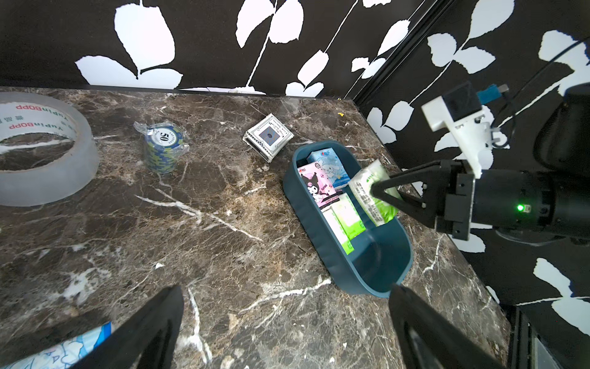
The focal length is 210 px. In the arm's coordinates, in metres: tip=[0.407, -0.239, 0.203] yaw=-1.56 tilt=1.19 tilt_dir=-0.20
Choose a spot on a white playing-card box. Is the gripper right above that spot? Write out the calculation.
White playing-card box: pixel (269, 137)
Spot straight below the gripper: (210, 329)
Offset right in the image ≈ 0.039 m
Offset up in the image ≈ 0.282 m
Image right, in the arm's axes = (cos(yaw), sin(yaw)) = (cos(-1.56), sin(-1.56)) = (0.011, -1.000)
Image up, in the arm's axes = (-sin(yaw), cos(yaw)) = (1.000, 0.011)
Move = offset right × image right + offset up × image up = 0.039 × (0.011, -1.000) + 0.282 × (1.000, 0.011) = (0.282, -0.036) m
New position = tip + move = (0.407, -0.239) + (0.282, -0.036) = (0.689, -0.275) m
Length of the move = √(0.282² + (-0.036)²) = 0.284 m
Lined up (within 0.02 m)? 0.284 ≥ 0.02, so no
